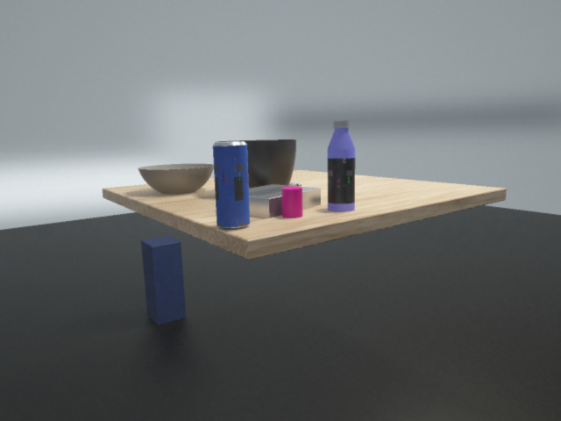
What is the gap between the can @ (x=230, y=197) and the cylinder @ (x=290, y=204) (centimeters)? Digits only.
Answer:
7.6
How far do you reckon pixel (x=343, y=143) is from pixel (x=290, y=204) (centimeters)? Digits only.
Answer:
14.9
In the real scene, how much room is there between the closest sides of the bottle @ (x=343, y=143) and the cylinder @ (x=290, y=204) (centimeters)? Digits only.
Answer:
6.5
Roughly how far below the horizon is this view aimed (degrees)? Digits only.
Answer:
11
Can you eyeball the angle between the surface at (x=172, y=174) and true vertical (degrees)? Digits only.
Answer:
21
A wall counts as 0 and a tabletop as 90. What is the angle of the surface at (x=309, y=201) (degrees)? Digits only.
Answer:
0
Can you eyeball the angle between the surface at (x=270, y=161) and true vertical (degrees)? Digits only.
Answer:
9
